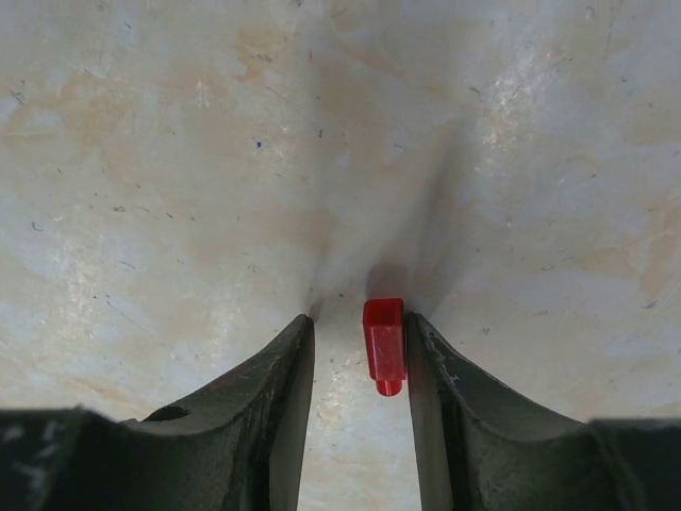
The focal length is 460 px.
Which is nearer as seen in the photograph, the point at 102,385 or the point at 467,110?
the point at 467,110

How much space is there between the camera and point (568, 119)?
0.108 meters

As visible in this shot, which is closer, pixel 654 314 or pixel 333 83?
pixel 333 83

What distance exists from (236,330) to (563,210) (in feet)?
0.359

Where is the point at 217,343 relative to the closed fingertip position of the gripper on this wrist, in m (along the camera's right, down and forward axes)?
(-0.049, 0.009, 0.014)

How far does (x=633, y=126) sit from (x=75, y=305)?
17.6 cm

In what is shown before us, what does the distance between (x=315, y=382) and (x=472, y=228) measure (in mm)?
82

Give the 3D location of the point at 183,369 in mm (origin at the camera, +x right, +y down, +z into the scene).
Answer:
(-57, 42, 172)

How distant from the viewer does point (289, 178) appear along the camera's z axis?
125 mm

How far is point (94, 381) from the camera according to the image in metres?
0.182

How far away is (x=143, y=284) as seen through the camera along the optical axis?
0.152 meters

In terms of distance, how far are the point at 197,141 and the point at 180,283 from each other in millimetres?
49

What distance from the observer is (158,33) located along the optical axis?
10.9 cm

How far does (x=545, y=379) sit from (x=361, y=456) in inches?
3.24

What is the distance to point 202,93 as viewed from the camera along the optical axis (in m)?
0.116

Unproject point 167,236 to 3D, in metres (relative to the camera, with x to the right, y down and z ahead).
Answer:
(-0.051, -0.006, 0.141)

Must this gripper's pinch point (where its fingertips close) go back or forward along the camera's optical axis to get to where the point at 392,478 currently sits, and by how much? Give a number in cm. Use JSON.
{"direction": "forward", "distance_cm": 4.8}

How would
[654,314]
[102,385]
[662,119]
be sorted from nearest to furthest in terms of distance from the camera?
[662,119] < [654,314] < [102,385]

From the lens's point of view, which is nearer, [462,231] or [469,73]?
[469,73]

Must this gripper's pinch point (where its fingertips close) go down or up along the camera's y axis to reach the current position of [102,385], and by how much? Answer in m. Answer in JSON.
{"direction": "down", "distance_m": 0.029}

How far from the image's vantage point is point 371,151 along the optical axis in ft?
0.390

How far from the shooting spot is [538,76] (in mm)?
104

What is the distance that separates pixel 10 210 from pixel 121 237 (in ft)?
0.107

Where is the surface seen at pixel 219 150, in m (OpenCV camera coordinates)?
(-0.032, -0.028, 0.124)

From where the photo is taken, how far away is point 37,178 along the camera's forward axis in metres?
0.135

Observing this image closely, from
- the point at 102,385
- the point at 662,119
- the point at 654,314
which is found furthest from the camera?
the point at 102,385

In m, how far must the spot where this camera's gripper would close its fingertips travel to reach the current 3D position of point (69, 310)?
0.099
